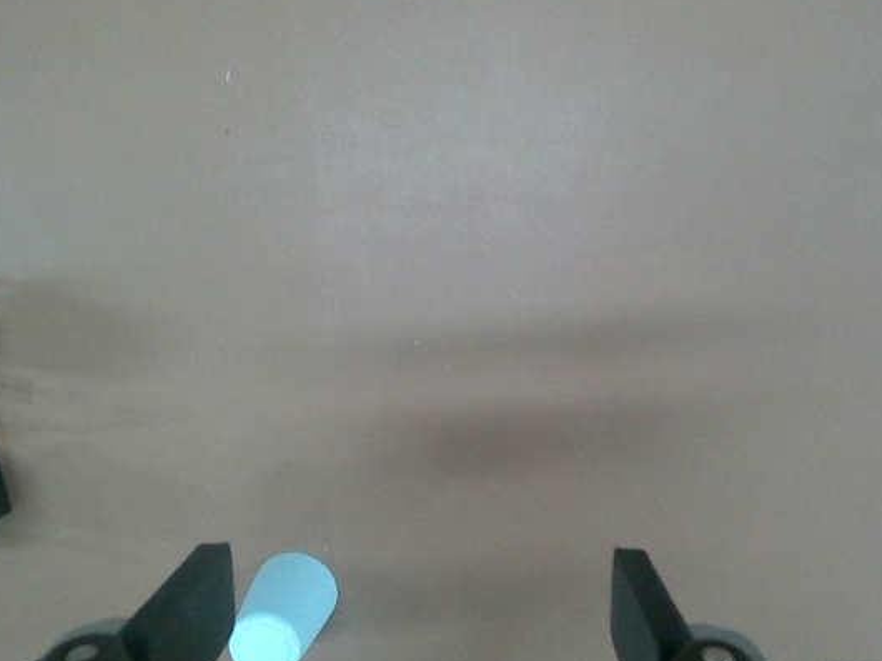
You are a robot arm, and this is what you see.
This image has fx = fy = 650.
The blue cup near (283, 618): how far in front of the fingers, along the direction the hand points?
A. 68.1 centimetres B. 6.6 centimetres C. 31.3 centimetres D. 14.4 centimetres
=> C
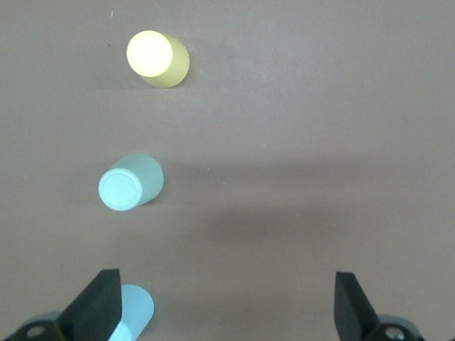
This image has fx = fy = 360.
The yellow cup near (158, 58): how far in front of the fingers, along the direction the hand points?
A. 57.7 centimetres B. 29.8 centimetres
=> B
